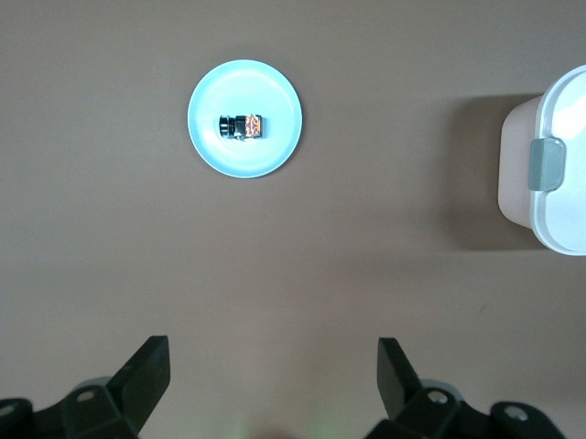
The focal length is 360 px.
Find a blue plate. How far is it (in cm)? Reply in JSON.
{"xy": [243, 87], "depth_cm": 57.5}
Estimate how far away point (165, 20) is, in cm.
56.5
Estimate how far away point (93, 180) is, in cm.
60.7
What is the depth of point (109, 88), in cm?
58.3
